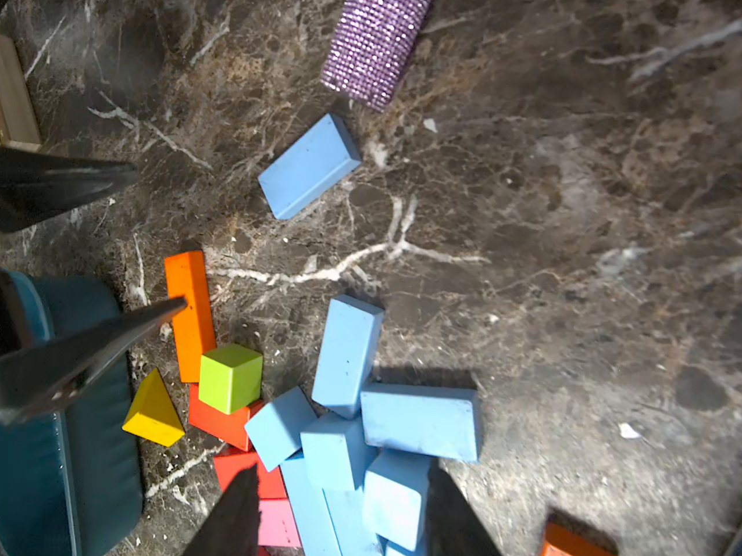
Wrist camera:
Seen from the camera, is the motion left or right when the hand shifts sideways from where the pink block at (279, 524) is to where the blue brick at (414, 418) is?
=> right
Someone behind the camera has a finger on the pink block at (279, 524). Should I tell them to slide it left or right to reach the blue brick at (414, 418)?
=> right
